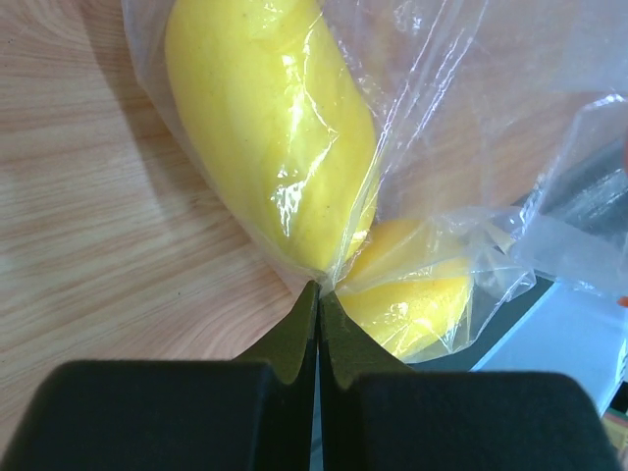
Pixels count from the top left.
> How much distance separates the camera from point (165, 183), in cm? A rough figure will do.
15 centimetres.
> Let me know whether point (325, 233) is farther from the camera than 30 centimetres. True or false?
False.
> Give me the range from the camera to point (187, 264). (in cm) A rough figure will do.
16 centimetres.
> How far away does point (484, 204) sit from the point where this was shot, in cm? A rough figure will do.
29 centimetres.
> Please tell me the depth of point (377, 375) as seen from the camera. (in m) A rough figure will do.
0.03 metres.
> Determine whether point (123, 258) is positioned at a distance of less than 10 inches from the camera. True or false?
True.
